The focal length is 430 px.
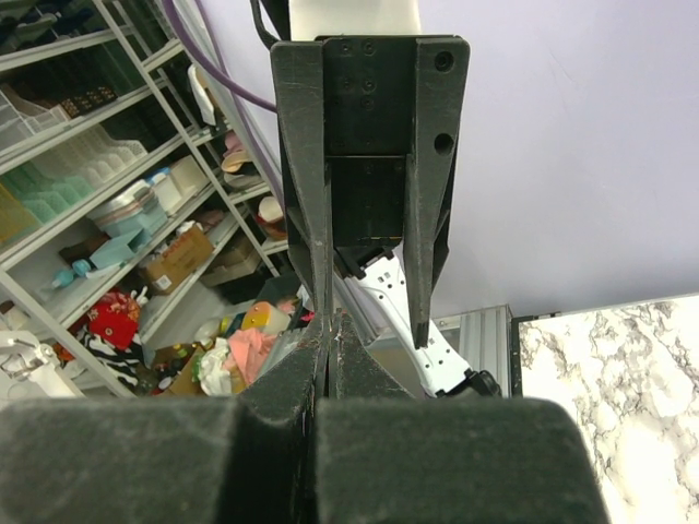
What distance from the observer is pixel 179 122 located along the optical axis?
248.3 cm

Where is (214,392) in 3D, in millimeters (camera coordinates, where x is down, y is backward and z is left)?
(621, -2071, 668)

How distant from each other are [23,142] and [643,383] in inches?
90.98

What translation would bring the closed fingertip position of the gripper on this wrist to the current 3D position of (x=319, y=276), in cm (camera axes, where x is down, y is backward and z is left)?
(-1.5, -1.8, 0.7)

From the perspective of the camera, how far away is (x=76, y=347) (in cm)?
179.6

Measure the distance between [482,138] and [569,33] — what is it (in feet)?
0.569

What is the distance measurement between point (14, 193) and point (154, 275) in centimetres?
68.9

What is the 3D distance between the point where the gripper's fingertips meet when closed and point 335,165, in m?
0.084

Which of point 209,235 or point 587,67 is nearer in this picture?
point 587,67

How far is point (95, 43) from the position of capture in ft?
7.387

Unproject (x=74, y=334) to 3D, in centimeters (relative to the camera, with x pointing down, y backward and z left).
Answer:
(31.3, -189.1, 123.7)

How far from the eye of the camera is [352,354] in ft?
0.336

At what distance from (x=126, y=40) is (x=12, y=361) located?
2.032 meters

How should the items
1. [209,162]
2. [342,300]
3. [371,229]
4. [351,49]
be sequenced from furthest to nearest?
[209,162]
[342,300]
[371,229]
[351,49]

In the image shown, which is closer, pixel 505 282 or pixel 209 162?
pixel 505 282

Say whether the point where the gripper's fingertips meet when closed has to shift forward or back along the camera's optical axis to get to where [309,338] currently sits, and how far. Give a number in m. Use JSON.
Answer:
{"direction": "back", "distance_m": 0.034}

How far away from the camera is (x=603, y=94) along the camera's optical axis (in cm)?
58.2

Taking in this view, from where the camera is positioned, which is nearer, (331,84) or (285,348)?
(331,84)

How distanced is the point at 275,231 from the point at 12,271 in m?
1.373

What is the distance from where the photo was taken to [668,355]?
2.048 feet

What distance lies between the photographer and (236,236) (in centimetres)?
291.4

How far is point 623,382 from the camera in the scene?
0.625 m

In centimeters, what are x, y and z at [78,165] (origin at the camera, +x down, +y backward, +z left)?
(-51.3, -219.7, 142.1)

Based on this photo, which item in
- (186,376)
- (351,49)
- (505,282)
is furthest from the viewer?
(186,376)

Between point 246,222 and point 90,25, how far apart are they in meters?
1.407

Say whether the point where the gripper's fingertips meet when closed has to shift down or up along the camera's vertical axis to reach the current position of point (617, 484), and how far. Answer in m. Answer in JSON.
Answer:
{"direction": "down", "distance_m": 0.253}

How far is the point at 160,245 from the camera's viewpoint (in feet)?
7.780
